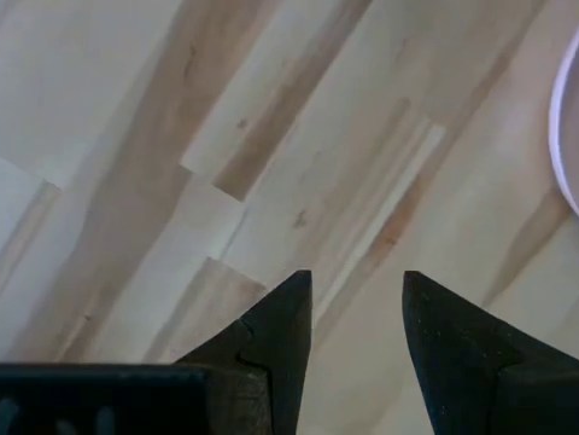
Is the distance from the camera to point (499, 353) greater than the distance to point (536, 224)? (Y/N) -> N
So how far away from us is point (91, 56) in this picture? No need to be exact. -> 224 millimeters
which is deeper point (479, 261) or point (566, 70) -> point (479, 261)
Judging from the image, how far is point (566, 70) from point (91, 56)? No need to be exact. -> 283 millimeters
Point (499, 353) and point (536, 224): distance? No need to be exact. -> 265 millimeters
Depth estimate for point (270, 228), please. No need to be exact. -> 254 millimeters
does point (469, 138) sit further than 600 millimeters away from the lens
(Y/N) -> N
